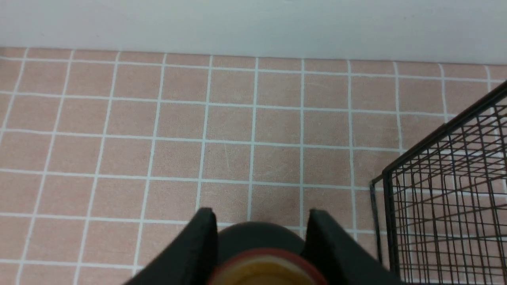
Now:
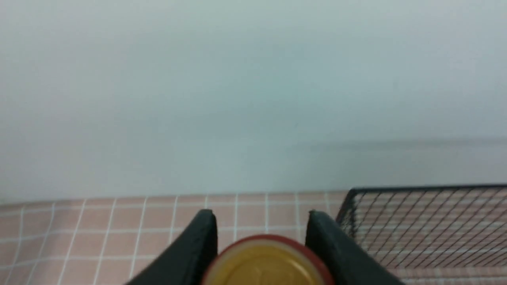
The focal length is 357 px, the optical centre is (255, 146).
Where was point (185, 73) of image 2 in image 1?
out of view
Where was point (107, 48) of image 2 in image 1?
out of view
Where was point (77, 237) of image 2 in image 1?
[16, 103]
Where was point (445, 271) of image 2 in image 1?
out of view
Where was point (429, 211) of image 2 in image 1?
out of view
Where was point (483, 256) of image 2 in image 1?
out of view
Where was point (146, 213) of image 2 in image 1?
[120, 75]
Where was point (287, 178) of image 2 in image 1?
[344, 32]
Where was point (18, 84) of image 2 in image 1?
out of view
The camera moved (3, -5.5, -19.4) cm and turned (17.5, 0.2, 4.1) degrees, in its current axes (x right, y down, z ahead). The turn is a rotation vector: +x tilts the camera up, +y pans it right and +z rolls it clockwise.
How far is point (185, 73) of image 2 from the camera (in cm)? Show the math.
Match in image 1: out of view, so can't triangulate
Depth ≈ 36.5 cm
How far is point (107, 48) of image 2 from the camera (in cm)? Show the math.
Match in image 1: out of view, so can't triangulate
Depth ≈ 33.6 cm
